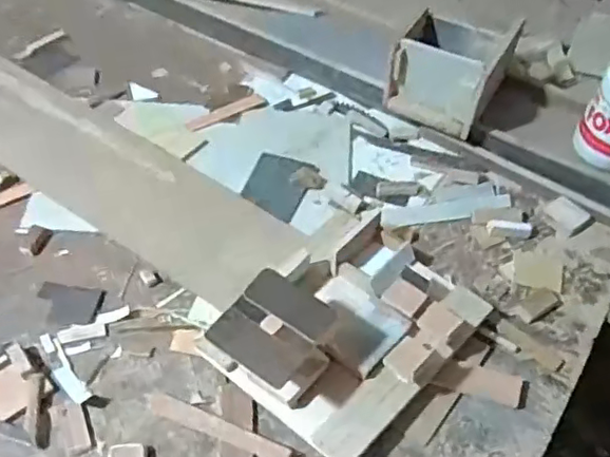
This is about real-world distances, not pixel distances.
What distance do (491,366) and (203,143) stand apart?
0.543 metres

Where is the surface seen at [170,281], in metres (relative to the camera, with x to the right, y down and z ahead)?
(-0.175, 0.074, 0.813)

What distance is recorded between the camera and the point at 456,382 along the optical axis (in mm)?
713

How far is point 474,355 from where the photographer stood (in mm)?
740

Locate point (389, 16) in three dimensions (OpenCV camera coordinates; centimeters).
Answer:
(27.8, -65.9, 212.8)

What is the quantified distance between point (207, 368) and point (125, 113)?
1.540 ft

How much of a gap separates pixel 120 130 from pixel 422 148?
1.509 feet

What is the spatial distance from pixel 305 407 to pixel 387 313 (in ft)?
0.482

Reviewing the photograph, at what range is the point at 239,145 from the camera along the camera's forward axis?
977mm

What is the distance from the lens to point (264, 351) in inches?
24.27

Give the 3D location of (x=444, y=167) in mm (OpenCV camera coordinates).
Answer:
(213, -85, 956)

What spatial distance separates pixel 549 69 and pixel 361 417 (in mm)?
730

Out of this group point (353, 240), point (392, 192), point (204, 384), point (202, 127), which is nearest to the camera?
point (204, 384)

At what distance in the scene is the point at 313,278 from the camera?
77.6 cm

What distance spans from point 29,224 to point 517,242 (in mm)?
677

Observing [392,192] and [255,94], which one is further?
[255,94]

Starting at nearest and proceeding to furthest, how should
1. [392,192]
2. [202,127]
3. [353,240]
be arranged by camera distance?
1. [353,240]
2. [392,192]
3. [202,127]

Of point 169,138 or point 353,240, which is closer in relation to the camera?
point 353,240

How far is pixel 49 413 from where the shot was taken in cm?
69.6

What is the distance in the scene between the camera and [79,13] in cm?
120.7

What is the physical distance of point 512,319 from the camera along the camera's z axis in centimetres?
78.3

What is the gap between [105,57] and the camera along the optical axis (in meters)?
1.128

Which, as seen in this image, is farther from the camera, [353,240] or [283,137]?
[283,137]
